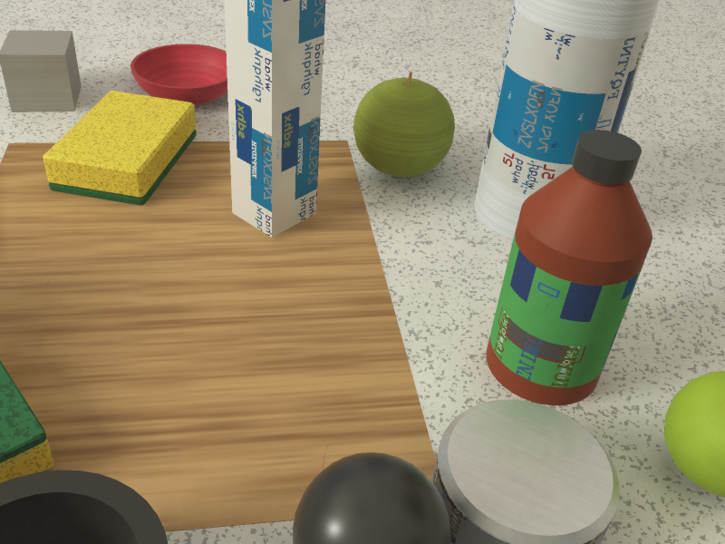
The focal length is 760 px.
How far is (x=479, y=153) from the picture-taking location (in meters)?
0.656

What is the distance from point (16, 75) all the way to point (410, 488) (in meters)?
0.512

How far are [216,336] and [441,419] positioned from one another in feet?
0.467

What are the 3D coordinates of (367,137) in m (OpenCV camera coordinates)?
(0.004, -0.102, 0.580)

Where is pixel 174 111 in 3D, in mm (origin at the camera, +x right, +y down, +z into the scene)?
(-150, -129, 612)

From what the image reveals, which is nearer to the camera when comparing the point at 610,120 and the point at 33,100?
the point at 610,120

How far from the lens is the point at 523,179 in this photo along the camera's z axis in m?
0.529

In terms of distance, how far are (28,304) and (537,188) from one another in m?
0.339

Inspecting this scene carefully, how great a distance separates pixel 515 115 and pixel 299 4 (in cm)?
16.0

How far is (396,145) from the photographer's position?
57.1 centimetres

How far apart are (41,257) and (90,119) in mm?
140

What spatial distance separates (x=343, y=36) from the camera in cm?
83.9

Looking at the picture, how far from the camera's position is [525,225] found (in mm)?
390

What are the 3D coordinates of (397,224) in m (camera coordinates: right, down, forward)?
(0.026, -0.035, 0.564)

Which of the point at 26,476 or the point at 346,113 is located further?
the point at 346,113

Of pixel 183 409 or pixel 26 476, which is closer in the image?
pixel 26 476

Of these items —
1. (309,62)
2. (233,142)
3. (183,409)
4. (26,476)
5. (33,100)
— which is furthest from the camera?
(33,100)

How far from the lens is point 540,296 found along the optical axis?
1.292 feet

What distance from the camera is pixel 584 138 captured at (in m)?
0.372

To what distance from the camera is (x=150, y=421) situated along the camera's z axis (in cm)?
40.3

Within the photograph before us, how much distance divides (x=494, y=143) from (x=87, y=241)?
289 mm

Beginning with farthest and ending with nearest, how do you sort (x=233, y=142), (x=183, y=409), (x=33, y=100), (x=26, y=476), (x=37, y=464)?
(x=33, y=100) → (x=233, y=142) → (x=183, y=409) → (x=37, y=464) → (x=26, y=476)

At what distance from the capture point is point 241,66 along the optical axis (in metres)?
0.478
